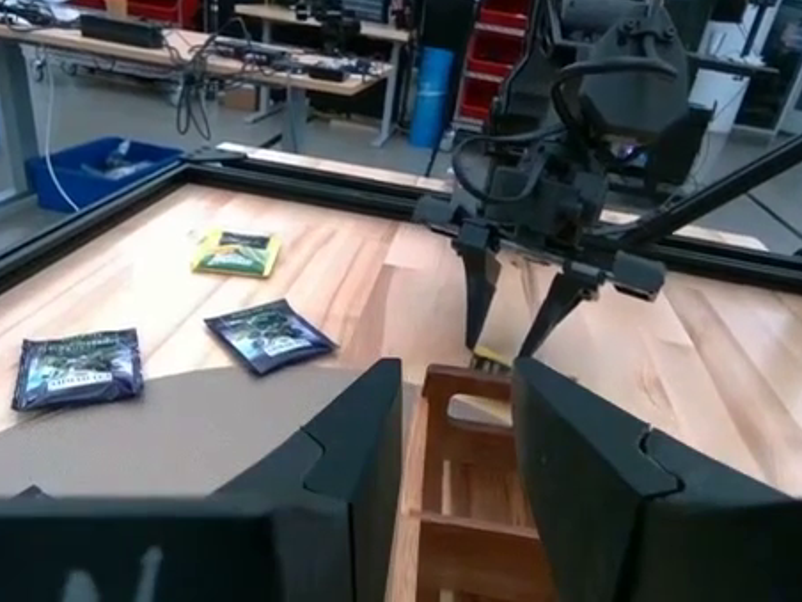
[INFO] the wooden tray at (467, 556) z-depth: 23 cm
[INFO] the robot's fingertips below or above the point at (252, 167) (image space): Below
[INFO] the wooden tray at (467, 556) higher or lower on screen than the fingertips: Lower
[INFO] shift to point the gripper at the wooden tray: Right: 1 cm, then down: 12 cm
